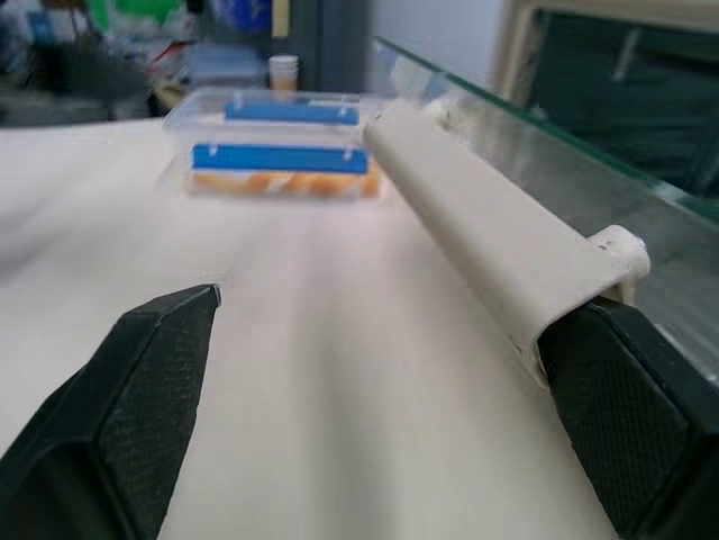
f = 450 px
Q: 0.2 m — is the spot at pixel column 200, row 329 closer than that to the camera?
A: yes
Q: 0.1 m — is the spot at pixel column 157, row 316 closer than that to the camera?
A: yes
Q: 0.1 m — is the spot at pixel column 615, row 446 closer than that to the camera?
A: yes
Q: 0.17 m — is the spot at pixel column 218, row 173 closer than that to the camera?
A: no
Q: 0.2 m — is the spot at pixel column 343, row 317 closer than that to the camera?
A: no
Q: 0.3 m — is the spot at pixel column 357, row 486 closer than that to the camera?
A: yes
